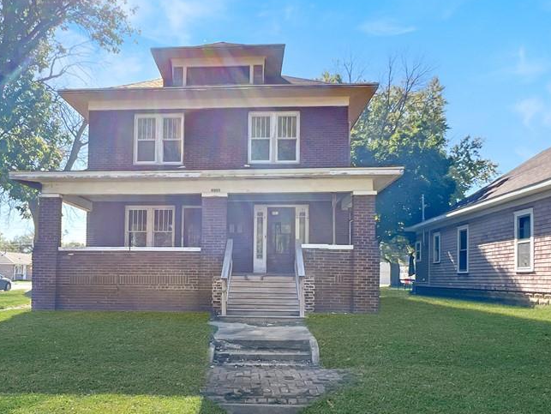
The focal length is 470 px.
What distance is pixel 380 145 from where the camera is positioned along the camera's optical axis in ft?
86.8

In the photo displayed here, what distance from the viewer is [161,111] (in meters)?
15.1

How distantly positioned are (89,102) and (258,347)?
1060cm

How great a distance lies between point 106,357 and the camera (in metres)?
7.37

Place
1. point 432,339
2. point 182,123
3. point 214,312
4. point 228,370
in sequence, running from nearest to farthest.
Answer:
1. point 228,370
2. point 432,339
3. point 214,312
4. point 182,123

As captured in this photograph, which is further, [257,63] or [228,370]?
[257,63]

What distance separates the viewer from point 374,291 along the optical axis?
12072 millimetres

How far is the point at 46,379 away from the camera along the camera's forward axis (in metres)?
6.22

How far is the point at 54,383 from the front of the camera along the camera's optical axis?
6046 mm

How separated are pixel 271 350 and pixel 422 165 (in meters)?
18.6

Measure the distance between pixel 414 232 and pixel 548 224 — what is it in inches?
453

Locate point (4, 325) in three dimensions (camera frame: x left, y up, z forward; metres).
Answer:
(5.91, -2.58, 9.66)

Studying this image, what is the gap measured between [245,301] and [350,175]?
4226 millimetres

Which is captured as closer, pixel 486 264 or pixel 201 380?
pixel 201 380

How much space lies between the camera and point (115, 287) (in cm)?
1221

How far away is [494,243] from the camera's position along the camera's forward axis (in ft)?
55.5

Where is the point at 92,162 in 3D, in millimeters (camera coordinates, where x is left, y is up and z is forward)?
(5995, 1459, 14945)

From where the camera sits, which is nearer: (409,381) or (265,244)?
(409,381)

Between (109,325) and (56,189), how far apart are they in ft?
15.8

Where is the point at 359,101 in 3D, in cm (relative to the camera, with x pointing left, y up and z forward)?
(-269, 344, 1596)

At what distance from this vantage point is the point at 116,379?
633 cm

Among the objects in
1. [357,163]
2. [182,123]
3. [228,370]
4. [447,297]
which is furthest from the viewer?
[357,163]

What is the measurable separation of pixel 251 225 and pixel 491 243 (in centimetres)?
838
